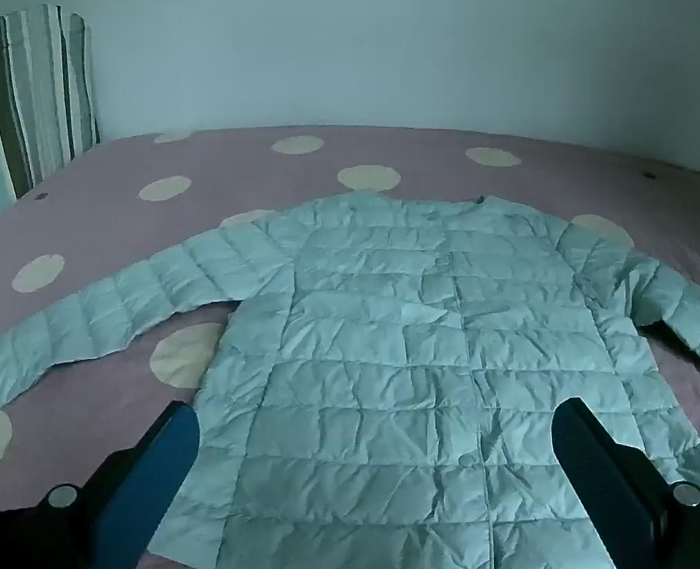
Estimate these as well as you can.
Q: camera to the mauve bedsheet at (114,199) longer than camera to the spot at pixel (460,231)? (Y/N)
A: Y.
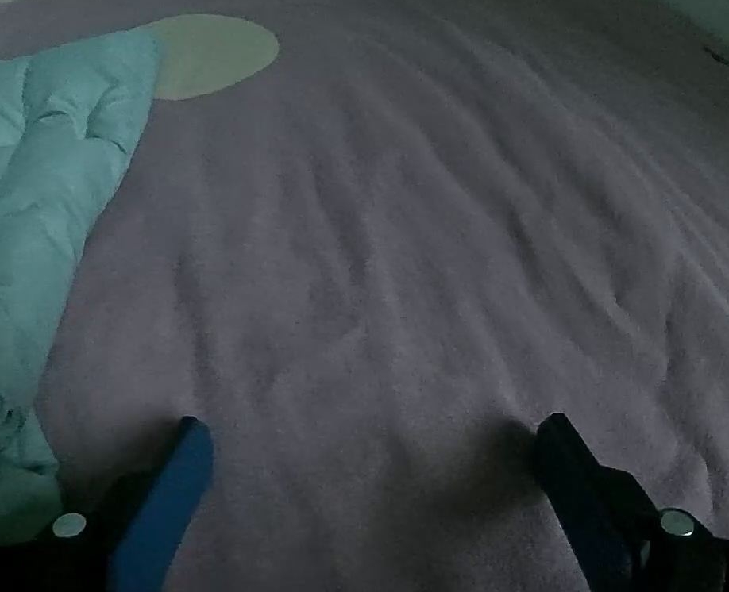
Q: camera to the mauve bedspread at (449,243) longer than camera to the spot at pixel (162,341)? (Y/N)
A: Y.
